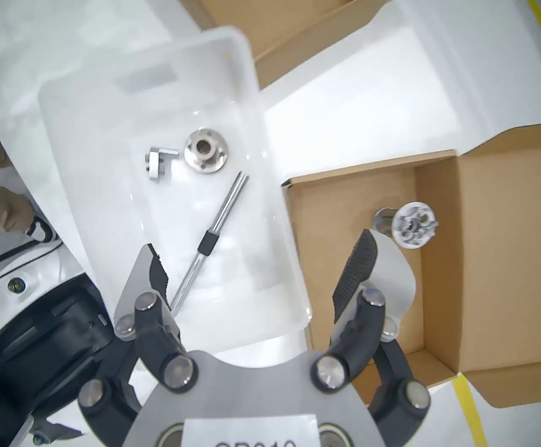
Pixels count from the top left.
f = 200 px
**Check the photo: how much farther is the spot at pixel x=444, y=88 than the spot at pixel x=400, y=368? No need to be exact. Tell me briefly.**
About 23 centimetres further away.

**Check the photo: how much farther is the spot at pixel x=372, y=65 than the spot at pixel x=274, y=329? No need to be exact. Tell me briefly.**
About 6 centimetres further away.

**how far is it the spot at pixel x=372, y=65 to the spot at pixel x=444, y=88
No need to be exact. Tell me briefly.**
13 centimetres

**In this picture, how far from the camera is the spot at pixel x=188, y=181? No need to be exact. Tell me briefly.**
Depth: 28 centimetres.

**The spot at pixel x=459, y=66 is less than 70 centimetres from camera, true? Write 1 for yes and 0 for no.**
1

